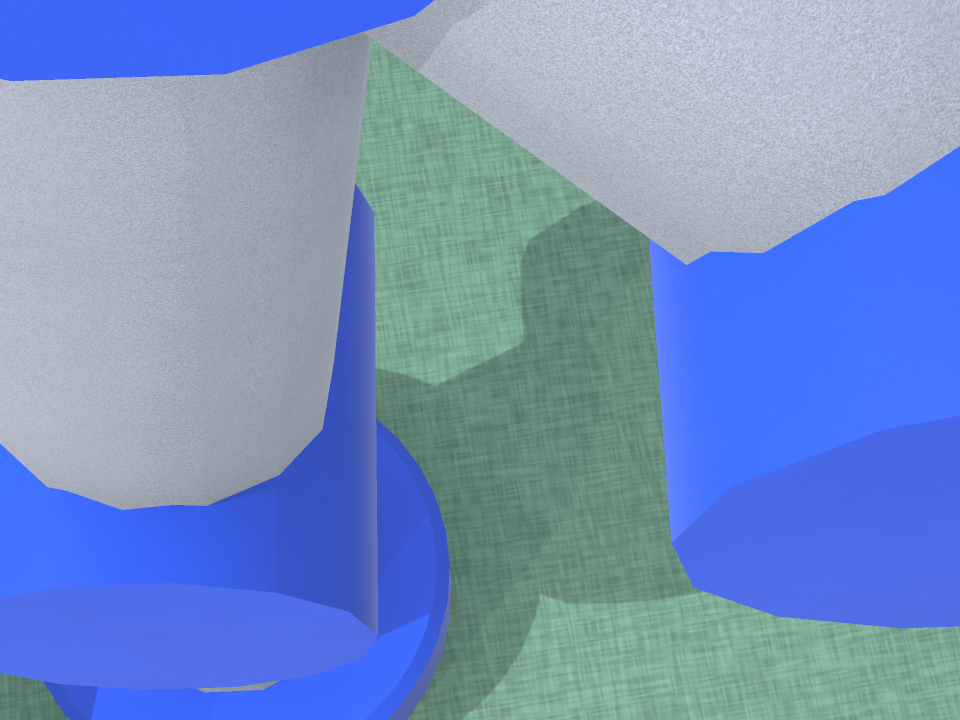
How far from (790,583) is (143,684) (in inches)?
9.77

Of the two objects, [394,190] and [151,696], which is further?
[394,190]

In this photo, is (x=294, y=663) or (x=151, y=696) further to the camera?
(x=151, y=696)

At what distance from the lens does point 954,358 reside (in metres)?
0.192

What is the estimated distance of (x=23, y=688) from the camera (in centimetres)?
57.8

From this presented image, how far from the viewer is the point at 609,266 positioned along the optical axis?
63.5 centimetres

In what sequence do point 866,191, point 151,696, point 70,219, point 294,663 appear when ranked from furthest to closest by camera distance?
point 151,696 → point 294,663 → point 70,219 → point 866,191

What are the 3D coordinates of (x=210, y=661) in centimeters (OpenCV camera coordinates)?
(-6.5, 7.3, 43.5)

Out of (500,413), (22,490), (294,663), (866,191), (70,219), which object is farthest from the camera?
(500,413)

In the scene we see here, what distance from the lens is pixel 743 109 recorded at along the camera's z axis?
0.193 meters

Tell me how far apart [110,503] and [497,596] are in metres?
0.234

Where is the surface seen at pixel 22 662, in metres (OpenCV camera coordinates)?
(-0.109, 0.072, 0.430)

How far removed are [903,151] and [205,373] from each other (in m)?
0.151

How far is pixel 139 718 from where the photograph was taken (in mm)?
539

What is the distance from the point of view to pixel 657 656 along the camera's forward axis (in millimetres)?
581

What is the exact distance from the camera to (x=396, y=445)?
57.4 centimetres

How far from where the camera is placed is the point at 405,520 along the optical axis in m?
0.563

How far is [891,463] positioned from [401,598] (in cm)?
36.2

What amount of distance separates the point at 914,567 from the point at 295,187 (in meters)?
0.105

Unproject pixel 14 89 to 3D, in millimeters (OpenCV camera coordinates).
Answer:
(-58, -34, 224)

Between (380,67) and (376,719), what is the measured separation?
0.819 feet

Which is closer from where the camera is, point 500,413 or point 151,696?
point 151,696

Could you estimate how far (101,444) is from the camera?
13.43 inches
